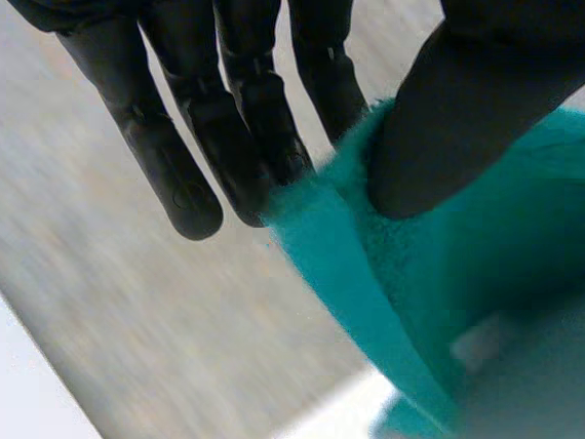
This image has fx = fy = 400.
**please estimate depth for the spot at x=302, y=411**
53.7 cm

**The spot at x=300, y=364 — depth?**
54.1 cm

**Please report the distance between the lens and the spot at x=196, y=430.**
52.6 cm

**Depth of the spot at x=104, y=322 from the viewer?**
52.7 cm

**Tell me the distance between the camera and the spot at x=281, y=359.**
54.0 cm

